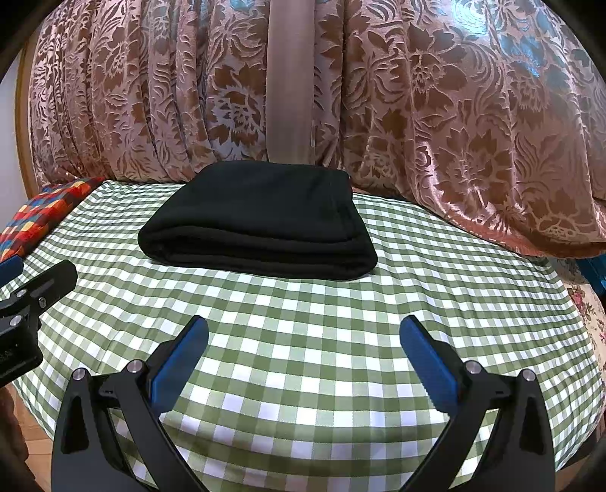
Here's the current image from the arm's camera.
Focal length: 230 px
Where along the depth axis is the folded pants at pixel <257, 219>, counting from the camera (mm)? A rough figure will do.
250 millimetres

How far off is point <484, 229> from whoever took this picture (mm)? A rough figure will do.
382 millimetres

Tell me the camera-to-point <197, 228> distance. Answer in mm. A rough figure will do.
243 millimetres

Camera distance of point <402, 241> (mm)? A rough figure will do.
356 millimetres

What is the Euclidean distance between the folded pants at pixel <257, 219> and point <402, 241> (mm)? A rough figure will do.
238 millimetres

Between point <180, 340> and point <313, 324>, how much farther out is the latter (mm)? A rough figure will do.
140 millimetres

